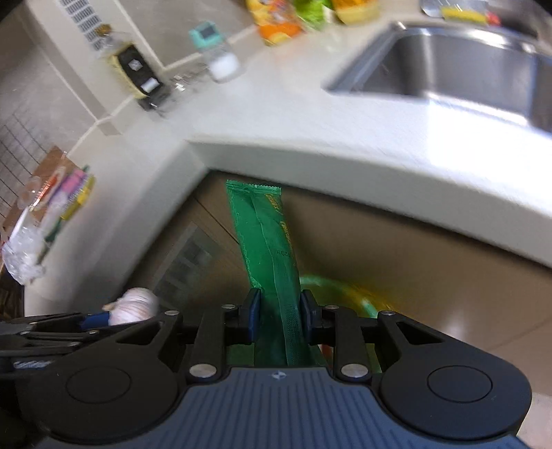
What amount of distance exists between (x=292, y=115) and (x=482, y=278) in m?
0.234

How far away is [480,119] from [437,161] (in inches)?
2.95

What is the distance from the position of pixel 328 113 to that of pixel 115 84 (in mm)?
580

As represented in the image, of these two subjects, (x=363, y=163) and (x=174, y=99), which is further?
(x=174, y=99)

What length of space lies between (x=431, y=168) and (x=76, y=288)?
0.373m

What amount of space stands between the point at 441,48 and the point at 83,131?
0.969m

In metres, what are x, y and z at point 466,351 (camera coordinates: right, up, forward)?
(0.055, -0.034, 0.055)

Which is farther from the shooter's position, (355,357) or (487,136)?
(487,136)

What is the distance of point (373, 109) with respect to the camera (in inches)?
7.86

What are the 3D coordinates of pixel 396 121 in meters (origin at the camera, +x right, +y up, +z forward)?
(0.094, 0.091, 0.179)

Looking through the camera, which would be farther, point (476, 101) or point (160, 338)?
point (476, 101)

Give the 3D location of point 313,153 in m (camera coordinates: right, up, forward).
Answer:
(0.027, 0.066, 0.202)

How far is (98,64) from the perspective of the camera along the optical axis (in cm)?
40.5

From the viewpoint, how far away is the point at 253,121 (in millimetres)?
260

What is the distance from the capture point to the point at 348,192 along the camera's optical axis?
21.6 centimetres

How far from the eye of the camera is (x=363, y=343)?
70mm

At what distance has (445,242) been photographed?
0.185m

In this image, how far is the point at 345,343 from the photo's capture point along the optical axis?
2.75 inches

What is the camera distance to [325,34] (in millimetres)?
393

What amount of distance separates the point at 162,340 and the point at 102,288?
267 millimetres

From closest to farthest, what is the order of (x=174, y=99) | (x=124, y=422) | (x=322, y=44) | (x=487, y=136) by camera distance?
(x=124, y=422) < (x=487, y=136) < (x=322, y=44) < (x=174, y=99)

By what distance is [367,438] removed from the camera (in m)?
0.035

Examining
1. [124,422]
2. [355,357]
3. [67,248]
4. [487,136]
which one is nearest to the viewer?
[124,422]
